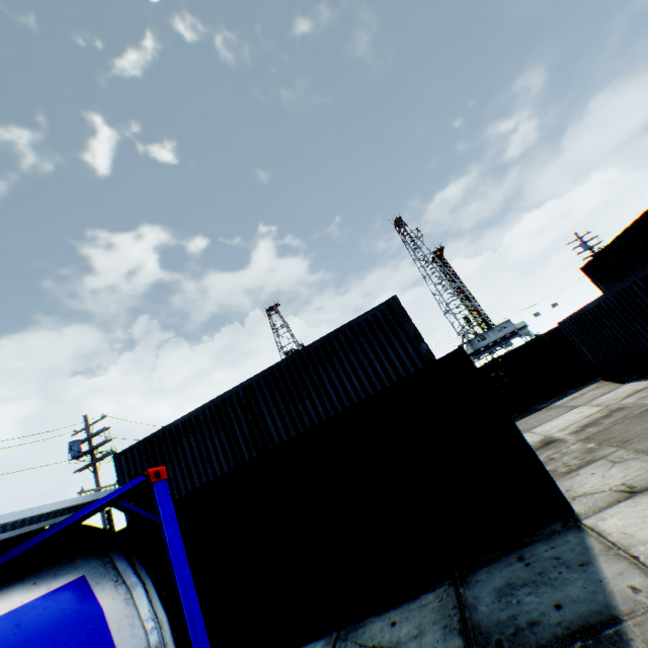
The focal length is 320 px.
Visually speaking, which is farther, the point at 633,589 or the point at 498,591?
the point at 498,591

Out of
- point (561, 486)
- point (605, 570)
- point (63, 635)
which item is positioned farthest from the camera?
point (561, 486)

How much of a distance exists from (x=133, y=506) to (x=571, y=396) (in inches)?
669

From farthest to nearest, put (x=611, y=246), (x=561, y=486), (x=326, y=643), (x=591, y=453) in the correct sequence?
(x=611, y=246)
(x=591, y=453)
(x=561, y=486)
(x=326, y=643)

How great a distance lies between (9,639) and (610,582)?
513 centimetres

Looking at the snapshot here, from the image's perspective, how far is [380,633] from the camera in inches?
177

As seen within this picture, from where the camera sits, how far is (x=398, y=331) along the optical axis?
10750mm

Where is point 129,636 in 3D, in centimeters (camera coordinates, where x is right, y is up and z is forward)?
(-147, -235, 244)

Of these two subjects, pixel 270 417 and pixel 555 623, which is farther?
pixel 270 417

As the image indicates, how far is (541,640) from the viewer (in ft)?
10.2

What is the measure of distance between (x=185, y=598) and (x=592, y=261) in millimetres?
28475

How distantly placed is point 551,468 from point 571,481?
4.14 feet

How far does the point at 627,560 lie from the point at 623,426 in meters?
5.39

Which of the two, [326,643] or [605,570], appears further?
[326,643]

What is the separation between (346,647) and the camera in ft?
15.0

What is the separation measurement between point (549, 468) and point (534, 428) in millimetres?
5244

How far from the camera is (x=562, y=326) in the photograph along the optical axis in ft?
49.1

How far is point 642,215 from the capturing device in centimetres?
1725

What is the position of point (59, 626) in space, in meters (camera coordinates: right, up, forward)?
(-1.77, -2.02, 2.17)

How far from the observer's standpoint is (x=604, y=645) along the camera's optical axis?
2.75m

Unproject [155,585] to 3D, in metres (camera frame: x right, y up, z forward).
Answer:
(-1.50, -2.32, 2.88)

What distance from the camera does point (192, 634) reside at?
2.83 meters

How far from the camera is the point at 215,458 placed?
11.3m
